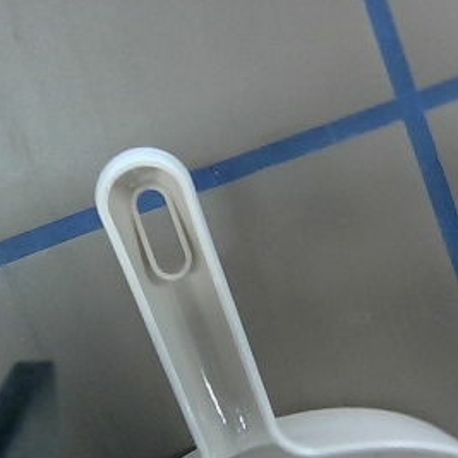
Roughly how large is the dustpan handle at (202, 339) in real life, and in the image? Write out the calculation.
Physical size ≈ 14.3 cm
Endpoints: (127, 151), (246, 449)
Apparent size = √((246 - 127)² + (449 - 151)²) = 321 px
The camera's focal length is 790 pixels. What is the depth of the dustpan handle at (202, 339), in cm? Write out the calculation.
Depth = focal length × physical size / apparent size = 790 × 14.3 / 321 = 35.2 cm
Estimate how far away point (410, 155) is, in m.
0.357
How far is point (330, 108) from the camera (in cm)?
35.4
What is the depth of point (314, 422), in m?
0.355
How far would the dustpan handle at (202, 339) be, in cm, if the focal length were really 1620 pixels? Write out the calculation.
Depth = focal length × physical size / apparent size = 1620 × 14.3 / 321 = 72.2 cm
